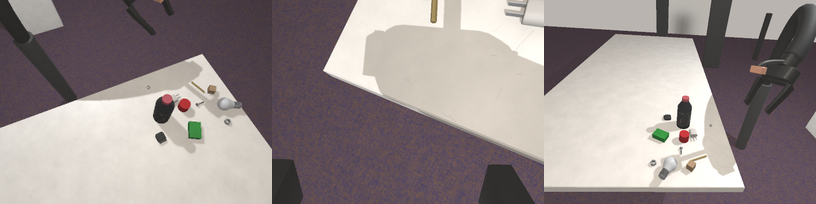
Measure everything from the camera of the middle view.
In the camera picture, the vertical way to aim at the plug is up.
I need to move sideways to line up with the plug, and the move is 15 centimetres right.
